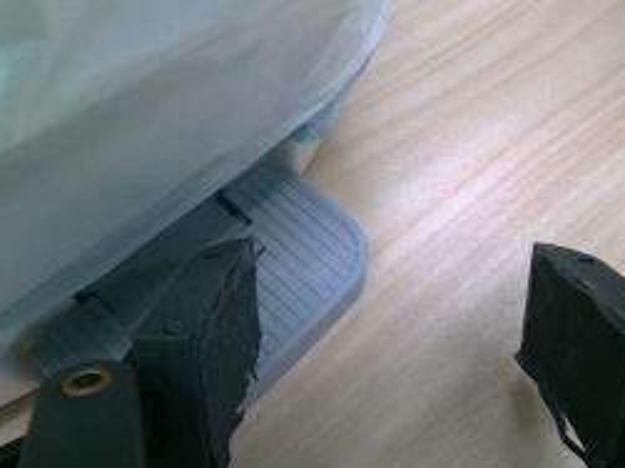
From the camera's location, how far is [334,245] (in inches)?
4.80

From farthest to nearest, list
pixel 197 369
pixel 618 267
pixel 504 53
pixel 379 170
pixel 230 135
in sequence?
1. pixel 504 53
2. pixel 379 170
3. pixel 618 267
4. pixel 230 135
5. pixel 197 369

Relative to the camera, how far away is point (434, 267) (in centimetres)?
12.6

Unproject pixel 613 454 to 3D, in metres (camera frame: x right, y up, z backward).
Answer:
(0.040, -0.029, -0.067)

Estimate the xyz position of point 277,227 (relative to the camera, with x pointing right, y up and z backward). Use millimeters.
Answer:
(-8, 1, -125)

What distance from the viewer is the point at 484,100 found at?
0.157 metres

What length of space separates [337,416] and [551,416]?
1.69 inches

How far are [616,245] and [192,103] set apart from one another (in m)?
0.101

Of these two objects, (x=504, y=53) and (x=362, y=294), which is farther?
(x=504, y=53)

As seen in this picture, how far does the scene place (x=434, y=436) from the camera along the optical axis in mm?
104

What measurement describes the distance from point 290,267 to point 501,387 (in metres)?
0.051

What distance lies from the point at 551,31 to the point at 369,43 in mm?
101

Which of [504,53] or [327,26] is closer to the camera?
[327,26]

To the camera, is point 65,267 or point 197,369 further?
point 65,267

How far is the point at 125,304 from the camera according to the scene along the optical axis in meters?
0.118

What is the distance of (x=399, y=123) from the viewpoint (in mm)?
156

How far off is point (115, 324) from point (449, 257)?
76mm

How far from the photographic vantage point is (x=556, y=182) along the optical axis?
0.446 ft

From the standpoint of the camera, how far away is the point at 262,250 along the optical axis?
12.2 centimetres

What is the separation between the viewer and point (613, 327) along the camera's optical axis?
6.8 centimetres

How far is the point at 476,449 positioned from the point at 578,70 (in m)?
0.118

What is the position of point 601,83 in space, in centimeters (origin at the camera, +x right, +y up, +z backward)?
(8.5, 4.4, -15.5)

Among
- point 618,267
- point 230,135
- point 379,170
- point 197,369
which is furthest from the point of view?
point 379,170
